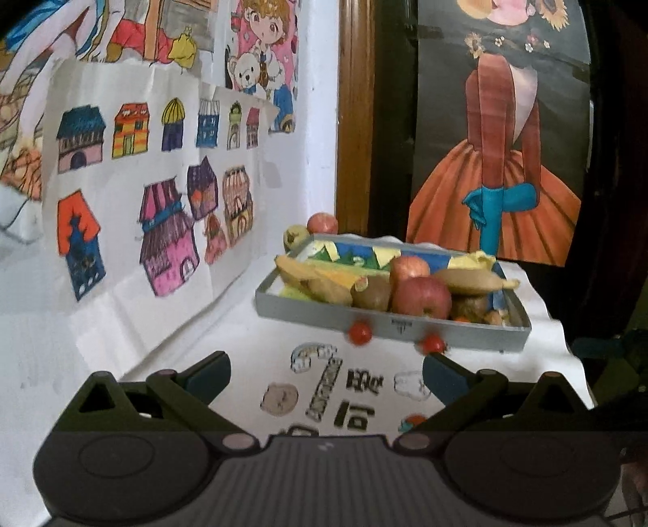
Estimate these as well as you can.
Let's figure out how wide the red apple at column 419, row 295 is. Use meters. Roughly is fine. Just the number.
Answer: 0.05
Distance of the grey tray at column 406, row 328 from the lens? Use meters. Roughly is fine. Just the number.
Answer: 0.33
